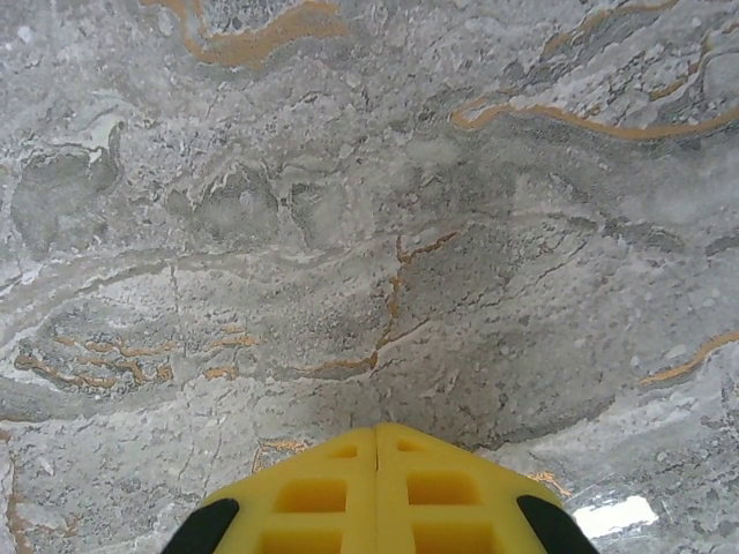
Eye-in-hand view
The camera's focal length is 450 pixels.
Give me the depth of the surface at <76, 458>.
11.0 cm
Which is farther out, the surface at <700, 29> or the surface at <57, 485>?
the surface at <57, 485>
Estimate the distance that separates the surface at <57, 485> and the surface at <482, 502>.
10.8 cm
Say which is nearer to the lens: the surface at <482, 502> or the surface at <634, 440>.
the surface at <482, 502>
How far off is the surface at <666, 92> from whoever took this picture?
8.2 cm
The surface at <655, 420> is how far from the camera?
9.0 cm
Give the 3D distance separating the surface at <634, 440> and the surface at <76, 458>.
12.8 cm
